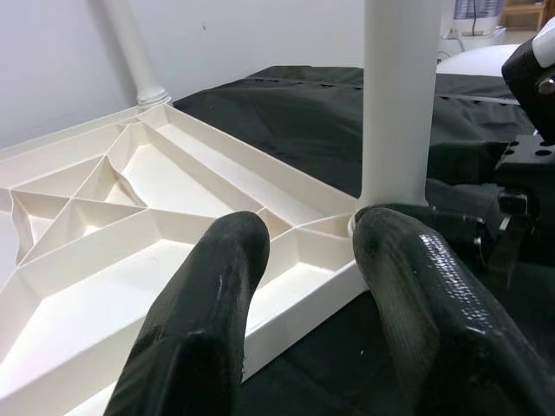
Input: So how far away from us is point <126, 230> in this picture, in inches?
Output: 10.0 inches
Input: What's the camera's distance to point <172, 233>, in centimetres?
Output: 26.8 centimetres
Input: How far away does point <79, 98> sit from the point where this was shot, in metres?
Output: 0.501 metres
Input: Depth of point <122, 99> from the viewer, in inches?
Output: 21.2 inches
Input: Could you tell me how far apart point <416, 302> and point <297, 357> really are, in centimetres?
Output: 14.0 centimetres
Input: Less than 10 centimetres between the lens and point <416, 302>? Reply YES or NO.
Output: YES
